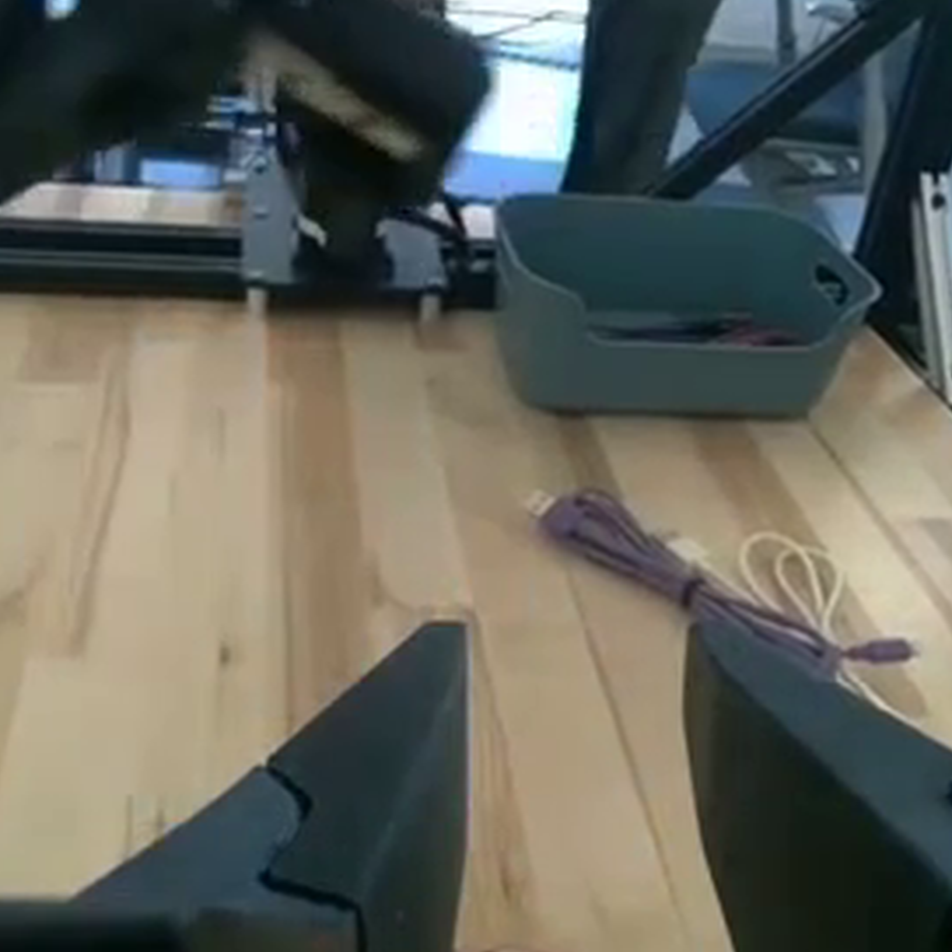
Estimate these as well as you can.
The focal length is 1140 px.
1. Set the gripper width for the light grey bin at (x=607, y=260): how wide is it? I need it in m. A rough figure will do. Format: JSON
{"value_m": 0.20}
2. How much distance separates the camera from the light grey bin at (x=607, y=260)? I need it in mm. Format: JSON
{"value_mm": 709}
